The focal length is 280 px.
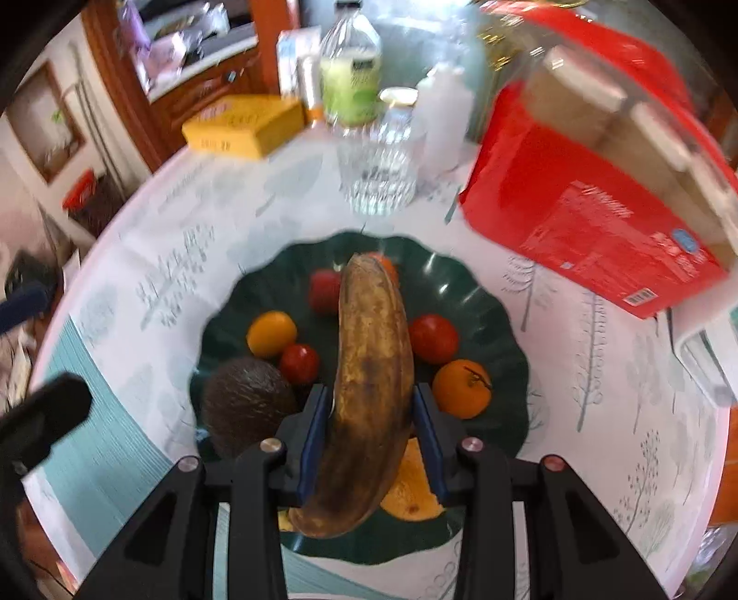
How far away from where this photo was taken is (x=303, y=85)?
28.1 cm

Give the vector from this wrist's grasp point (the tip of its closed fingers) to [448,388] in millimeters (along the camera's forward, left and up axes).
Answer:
(39, -48, -8)

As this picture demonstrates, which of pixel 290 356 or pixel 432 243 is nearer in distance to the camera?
pixel 290 356

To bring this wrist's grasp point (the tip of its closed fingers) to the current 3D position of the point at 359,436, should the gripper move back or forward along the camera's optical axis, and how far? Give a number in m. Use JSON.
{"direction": "back", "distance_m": 0.029}

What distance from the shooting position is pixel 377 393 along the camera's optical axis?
105 mm

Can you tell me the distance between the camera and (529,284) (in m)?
0.236

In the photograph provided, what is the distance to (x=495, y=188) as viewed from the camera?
7.70 inches

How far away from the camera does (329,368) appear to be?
198mm

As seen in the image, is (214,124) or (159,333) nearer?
(159,333)

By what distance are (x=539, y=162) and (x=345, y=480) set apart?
0.213 m

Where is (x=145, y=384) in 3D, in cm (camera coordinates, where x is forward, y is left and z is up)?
(19.3, 20.6, -6.2)

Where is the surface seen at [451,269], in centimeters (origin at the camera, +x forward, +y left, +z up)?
(21.0, -6.3, 3.7)

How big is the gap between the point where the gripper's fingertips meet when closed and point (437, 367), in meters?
0.082

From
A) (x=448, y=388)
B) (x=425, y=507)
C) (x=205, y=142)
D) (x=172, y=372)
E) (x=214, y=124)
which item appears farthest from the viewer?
(x=205, y=142)

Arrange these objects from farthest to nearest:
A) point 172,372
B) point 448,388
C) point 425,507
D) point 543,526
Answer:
1. point 172,372
2. point 448,388
3. point 425,507
4. point 543,526

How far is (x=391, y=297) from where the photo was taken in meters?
0.125

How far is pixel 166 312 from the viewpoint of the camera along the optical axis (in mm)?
221

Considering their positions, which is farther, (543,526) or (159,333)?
(159,333)

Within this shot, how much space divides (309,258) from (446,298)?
0.367 feet

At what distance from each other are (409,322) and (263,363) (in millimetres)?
110

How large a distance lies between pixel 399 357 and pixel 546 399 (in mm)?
165

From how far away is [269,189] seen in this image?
0.922 feet

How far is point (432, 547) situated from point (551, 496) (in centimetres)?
12.7

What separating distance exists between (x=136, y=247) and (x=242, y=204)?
15.7 centimetres

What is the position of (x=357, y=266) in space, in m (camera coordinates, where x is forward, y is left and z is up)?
(0.132, 0.006, 0.024)

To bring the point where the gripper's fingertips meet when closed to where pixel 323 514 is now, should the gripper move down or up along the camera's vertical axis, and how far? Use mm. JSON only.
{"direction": "down", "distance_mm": 46}

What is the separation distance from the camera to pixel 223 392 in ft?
0.448
